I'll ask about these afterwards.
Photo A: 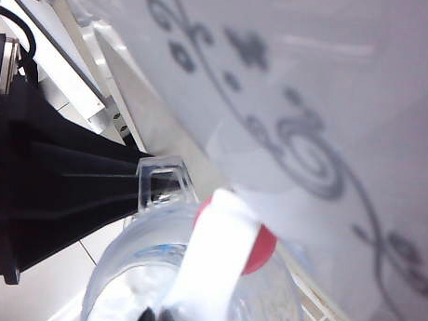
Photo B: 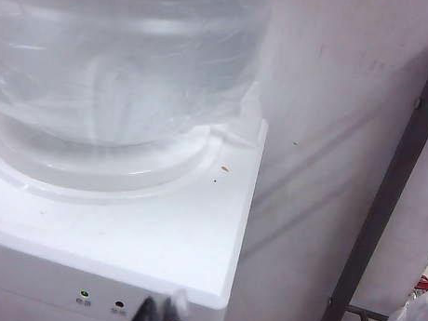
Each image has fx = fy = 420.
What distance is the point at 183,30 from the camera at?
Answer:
The depth at the point at 183,30 is 23.8 centimeters.
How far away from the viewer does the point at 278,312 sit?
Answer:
The point at 278,312 sits 66.4 centimeters from the camera.
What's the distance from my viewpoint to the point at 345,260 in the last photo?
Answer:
The photo places the point at 345,260 in the last photo at a depth of 58.1 centimeters.
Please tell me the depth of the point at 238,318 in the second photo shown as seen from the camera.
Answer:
Along the camera's viewing axis, the point at 238,318 in the second photo shown is 69.1 centimeters out.
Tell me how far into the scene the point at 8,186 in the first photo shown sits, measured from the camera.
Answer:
The camera is separated from the point at 8,186 in the first photo shown by 15.4 centimeters.
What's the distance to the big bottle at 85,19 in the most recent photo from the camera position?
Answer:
Measured from the camera, the big bottle at 85,19 in the most recent photo is 21.9 centimeters away.
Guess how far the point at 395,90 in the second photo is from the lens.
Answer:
The point at 395,90 in the second photo appears at a camera distance of 45.0 centimeters.
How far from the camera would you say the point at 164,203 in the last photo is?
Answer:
The distance between the lens and the point at 164,203 in the last photo is 32.0 centimeters.
